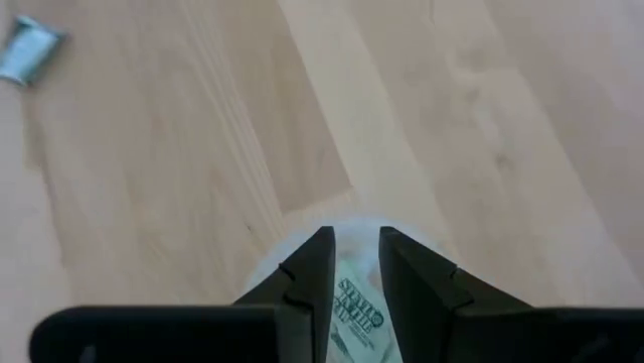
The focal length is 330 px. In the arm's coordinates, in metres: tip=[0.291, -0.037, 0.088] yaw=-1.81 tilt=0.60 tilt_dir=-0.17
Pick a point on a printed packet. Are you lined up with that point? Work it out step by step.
Printed packet: at (354, 307)
Spot straight below the gripper: (349, 251)
Error right in the picture ≈ 0.002 m
Error up in the picture ≈ -0.031 m
Picture right, in the arm's axes = (cos(yaw), sin(yaw)) = (cos(-1.81), sin(-1.81)) = (-0.237, -0.972)
Picture up, in the arm's axes = (-sin(yaw), cos(yaw)) = (0.972, -0.237)
Move = error right * picture right + error up * picture up = 0.002 * (-0.237, -0.972) + (-0.031) * (0.972, -0.237) = (-0.031, 0.005) m
Goal = tip + move = (0.291, -0.037) + (-0.031, 0.005) = (0.260, -0.032) m
Distance to move = sqrt((-0.031)^2 + 0.005^2) = 0.031 m
Lined up (within 0.02 m)? 0.031 >= 0.02, so no
